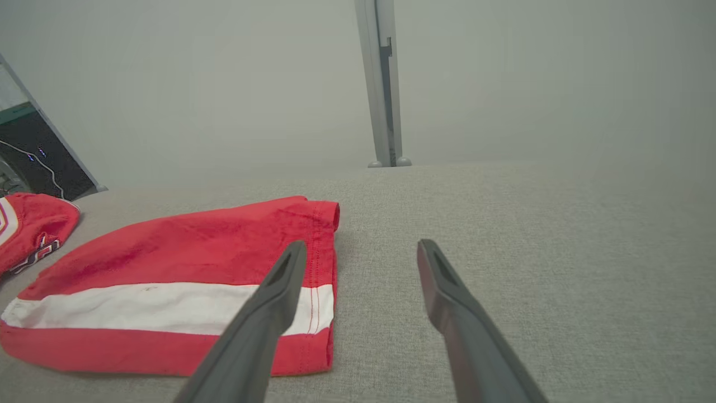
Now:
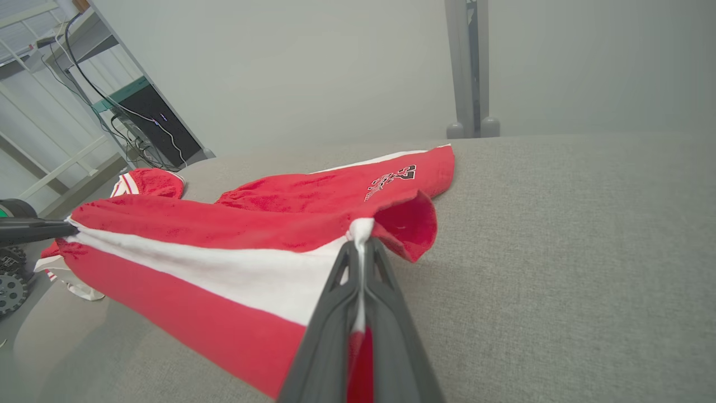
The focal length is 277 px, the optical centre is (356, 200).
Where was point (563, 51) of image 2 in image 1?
[455, 106]
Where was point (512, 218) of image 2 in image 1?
[438, 219]
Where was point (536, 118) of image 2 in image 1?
[439, 159]
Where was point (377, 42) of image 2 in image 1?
[306, 86]
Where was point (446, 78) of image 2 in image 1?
[366, 121]
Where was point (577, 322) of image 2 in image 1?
[502, 287]
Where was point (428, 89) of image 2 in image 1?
[351, 131]
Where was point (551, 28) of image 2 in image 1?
[445, 87]
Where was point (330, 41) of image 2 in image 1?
[260, 80]
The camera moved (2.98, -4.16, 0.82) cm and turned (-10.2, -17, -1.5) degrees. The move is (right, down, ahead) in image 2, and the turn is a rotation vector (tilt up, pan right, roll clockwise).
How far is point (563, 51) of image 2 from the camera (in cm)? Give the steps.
Match in image 1: (455, 106)
Lens distortion: too large to triangulate
Estimated depth ~ 47.5 cm
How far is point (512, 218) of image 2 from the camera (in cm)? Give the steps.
Match in image 1: (438, 219)
Lens distortion: small
Without the rotation = (438, 219) rotated by (10.2, 17, 1.5) degrees = (540, 172)
Parallax in y = 172 - 218 = -46 px
Pixels from centre = 172 - 200 = -28 px
Depth = (focal length * move down - pixels from centre * move ahead) / parallax = (277 * (-4.16) - (-28) * 0.82) / (-46) = (-1152.32 - (-22.96)) / (-46) = -1129.36 / (-46) = 24.6 cm
